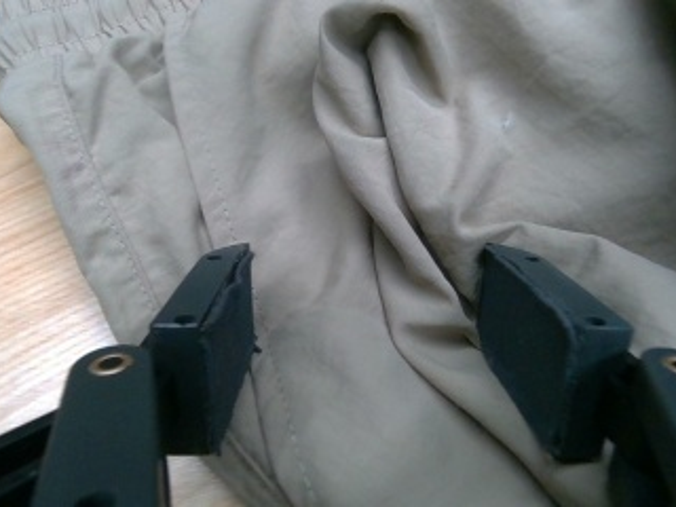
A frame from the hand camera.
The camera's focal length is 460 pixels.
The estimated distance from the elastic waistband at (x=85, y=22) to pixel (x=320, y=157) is 10 centimeters.
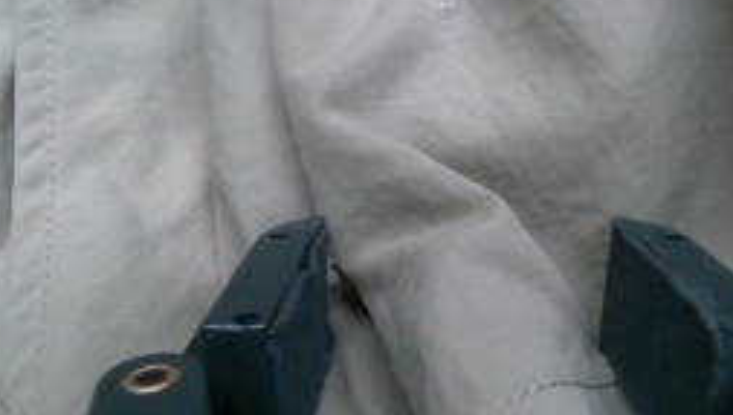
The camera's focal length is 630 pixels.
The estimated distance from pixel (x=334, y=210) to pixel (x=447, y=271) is 2 centimeters.
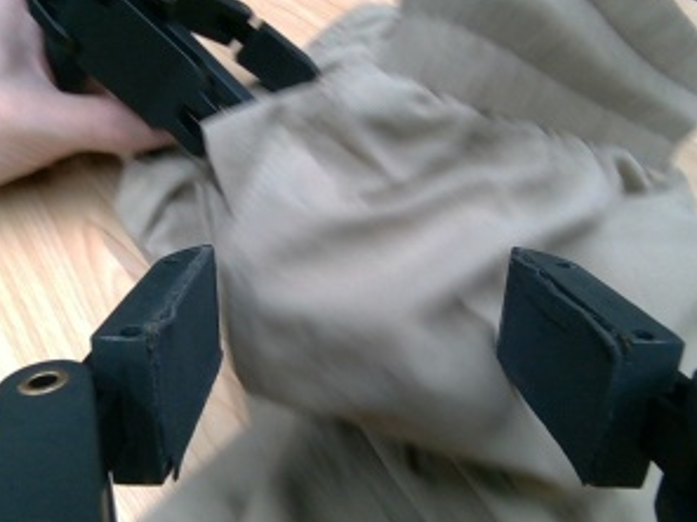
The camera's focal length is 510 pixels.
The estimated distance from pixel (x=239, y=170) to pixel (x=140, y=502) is 11 centimeters.
